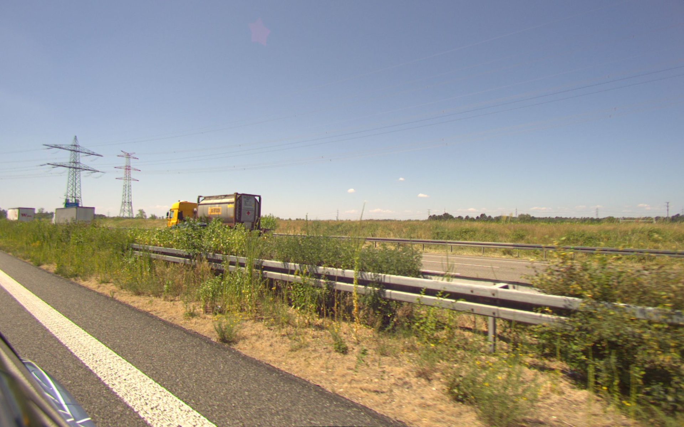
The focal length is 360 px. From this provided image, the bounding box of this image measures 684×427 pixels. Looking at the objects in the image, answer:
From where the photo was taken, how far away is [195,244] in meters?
7.13

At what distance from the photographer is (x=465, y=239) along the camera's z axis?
25437 mm

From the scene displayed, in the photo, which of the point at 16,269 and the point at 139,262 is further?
the point at 16,269

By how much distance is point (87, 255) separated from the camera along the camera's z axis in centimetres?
1042

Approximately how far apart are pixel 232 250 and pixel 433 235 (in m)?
22.2

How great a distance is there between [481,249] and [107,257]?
68.8 ft

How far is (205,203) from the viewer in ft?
114

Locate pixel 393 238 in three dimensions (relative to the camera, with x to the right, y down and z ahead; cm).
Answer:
(473, 209, 2945)

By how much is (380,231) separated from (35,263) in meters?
23.4

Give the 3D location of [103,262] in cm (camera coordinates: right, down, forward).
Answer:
(-623, 131, 951)

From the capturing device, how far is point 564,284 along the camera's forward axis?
333cm

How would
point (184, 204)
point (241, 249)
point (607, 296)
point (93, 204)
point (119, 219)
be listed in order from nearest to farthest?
point (607, 296), point (241, 249), point (184, 204), point (93, 204), point (119, 219)

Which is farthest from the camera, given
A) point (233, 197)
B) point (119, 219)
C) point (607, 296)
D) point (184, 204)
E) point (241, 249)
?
point (119, 219)

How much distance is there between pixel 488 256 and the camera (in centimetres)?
2105

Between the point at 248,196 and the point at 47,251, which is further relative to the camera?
the point at 248,196

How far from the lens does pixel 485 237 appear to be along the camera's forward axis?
979 inches

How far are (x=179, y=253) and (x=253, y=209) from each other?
1942 cm

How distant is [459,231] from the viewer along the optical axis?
86.3ft

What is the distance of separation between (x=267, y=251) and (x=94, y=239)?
8157 millimetres

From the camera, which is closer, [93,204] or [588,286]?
[588,286]

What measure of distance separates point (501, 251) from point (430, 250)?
15.7 ft

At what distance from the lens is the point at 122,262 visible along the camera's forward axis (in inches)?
389

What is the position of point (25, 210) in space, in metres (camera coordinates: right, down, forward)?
(-60.21, -0.40, 68.74)
